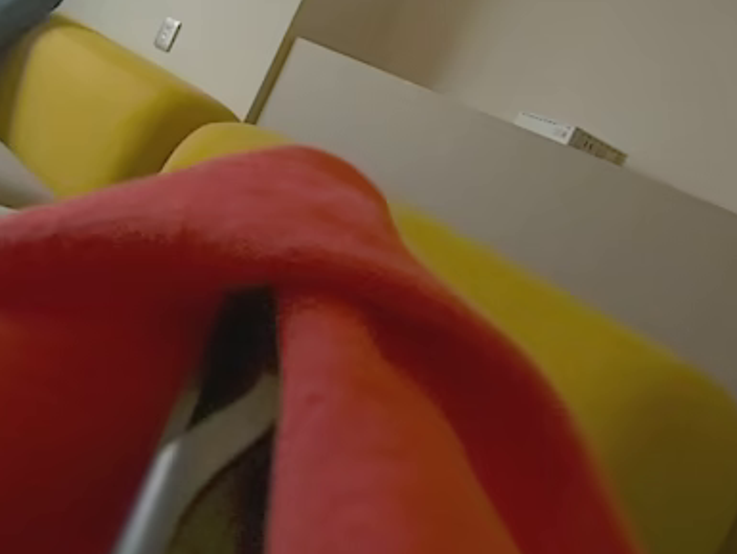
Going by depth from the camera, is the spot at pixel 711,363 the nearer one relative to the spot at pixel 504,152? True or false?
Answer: true
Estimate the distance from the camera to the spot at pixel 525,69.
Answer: 1.87 metres
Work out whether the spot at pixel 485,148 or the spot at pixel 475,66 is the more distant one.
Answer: the spot at pixel 475,66
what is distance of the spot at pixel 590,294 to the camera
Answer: 1.37 metres
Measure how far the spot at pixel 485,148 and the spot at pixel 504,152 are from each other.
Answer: 0.04 metres
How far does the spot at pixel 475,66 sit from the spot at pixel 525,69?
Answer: 0.13 metres
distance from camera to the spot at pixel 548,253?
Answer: 1.43 metres
